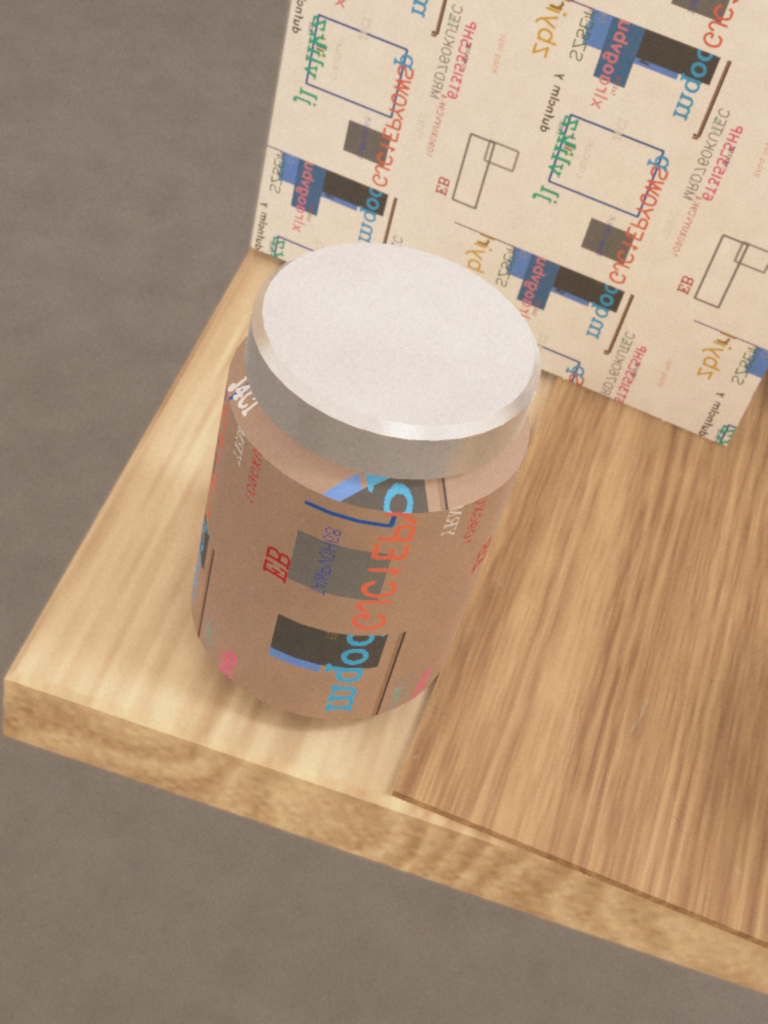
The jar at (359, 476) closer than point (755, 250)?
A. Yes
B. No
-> A. Yes
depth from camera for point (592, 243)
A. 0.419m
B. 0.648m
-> A. 0.419m
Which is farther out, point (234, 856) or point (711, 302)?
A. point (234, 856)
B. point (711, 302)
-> A. point (234, 856)
